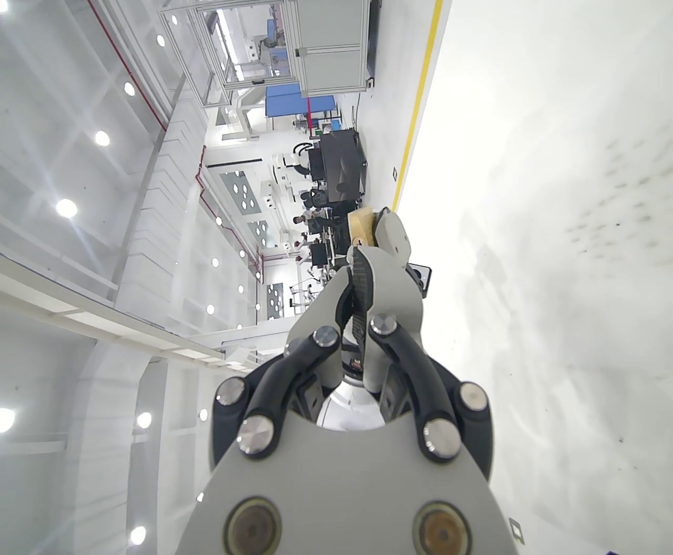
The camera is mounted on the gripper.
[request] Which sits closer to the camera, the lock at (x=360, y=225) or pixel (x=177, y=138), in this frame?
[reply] the lock at (x=360, y=225)
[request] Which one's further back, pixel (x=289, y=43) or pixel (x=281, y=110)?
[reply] pixel (x=281, y=110)
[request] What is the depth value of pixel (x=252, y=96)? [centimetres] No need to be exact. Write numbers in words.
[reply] four hundred thirty-eight centimetres
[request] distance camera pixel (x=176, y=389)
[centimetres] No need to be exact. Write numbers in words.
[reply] three hundred sixty centimetres
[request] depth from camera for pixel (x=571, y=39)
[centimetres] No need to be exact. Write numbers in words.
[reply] sixteen centimetres
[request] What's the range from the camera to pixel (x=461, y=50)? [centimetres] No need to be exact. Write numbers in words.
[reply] thirty centimetres
